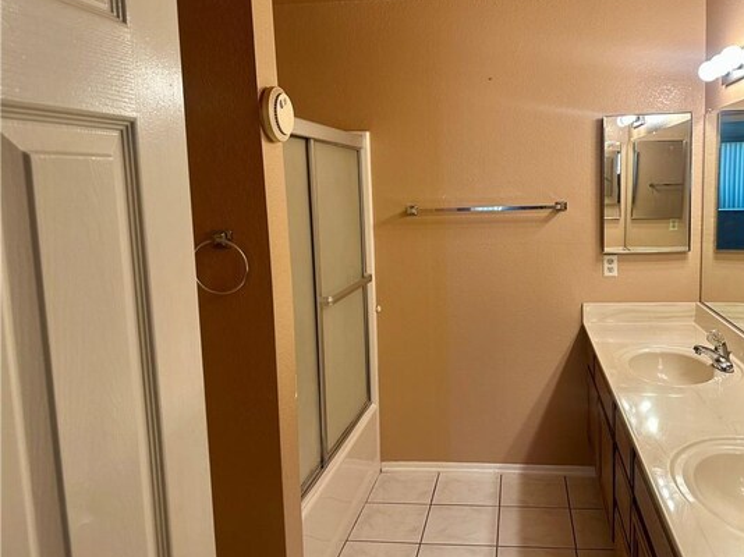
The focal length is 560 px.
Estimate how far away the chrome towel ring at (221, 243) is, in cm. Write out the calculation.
Edge pixels: (223, 230), (222, 296)
True span ≈ 19.2 cm
Span in the image = √((223 - 222)² + (296 - 230)²) = 66 px
Depth = focal length · true span / span in the image = 560 · 19.2 / 66 = 162.9 cm
